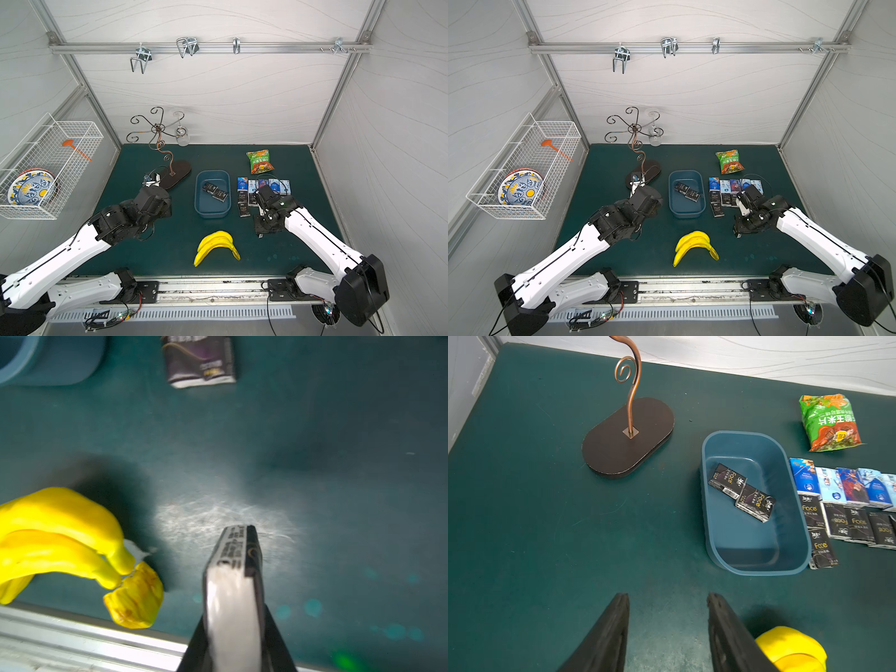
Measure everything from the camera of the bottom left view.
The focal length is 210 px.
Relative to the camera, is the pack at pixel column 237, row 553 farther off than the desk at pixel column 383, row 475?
No
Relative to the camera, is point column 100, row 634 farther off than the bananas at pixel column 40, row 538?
Yes
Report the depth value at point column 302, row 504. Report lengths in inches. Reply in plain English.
From where the picture was taken, point column 302, row 504 is about 7.1 in away.
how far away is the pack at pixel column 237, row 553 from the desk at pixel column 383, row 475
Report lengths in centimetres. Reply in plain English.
The straight-line distance between the desk at pixel column 383, row 475 and the pack at pixel column 237, row 553 is 15.5 cm.
